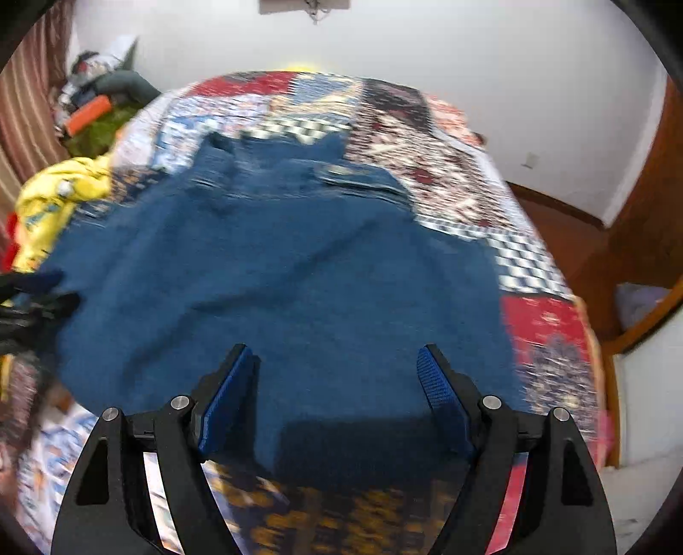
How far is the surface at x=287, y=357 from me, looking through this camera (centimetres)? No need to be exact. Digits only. 12
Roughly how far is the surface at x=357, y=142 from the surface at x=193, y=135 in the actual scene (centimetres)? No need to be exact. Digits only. 31
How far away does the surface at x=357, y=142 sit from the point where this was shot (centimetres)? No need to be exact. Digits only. 32
